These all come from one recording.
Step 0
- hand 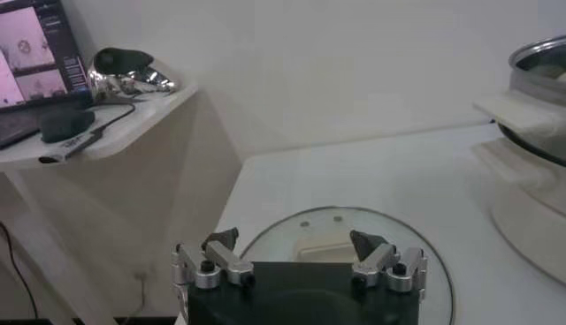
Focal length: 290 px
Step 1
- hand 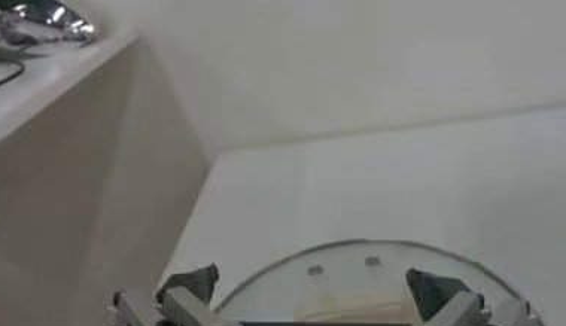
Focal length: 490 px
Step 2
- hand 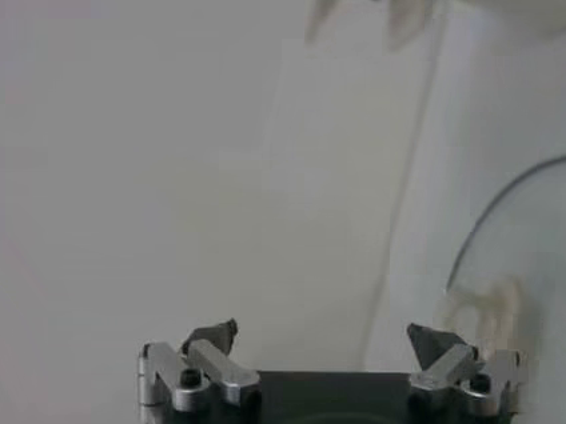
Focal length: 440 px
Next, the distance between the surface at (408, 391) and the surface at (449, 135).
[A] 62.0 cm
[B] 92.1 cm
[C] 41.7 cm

[C]

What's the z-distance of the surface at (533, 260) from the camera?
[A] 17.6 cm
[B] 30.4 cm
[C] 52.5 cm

[B]

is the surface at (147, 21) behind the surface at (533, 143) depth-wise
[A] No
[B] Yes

[B]

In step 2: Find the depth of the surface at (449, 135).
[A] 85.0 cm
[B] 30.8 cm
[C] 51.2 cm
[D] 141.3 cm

[C]

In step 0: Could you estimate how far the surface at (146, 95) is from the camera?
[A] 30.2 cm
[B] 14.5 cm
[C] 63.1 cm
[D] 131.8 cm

[C]

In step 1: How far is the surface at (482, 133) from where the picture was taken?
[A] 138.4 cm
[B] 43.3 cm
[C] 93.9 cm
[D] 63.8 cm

[D]

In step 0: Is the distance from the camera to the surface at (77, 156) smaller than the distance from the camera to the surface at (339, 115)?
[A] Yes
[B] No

[A]

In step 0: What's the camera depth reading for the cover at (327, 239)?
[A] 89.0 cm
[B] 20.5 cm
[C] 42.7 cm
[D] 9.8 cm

[C]

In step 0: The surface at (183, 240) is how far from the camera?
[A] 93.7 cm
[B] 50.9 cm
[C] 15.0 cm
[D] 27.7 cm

[A]

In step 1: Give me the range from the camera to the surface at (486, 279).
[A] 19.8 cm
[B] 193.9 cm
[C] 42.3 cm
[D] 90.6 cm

[C]

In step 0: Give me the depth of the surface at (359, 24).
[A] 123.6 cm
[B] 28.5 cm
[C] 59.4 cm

[C]

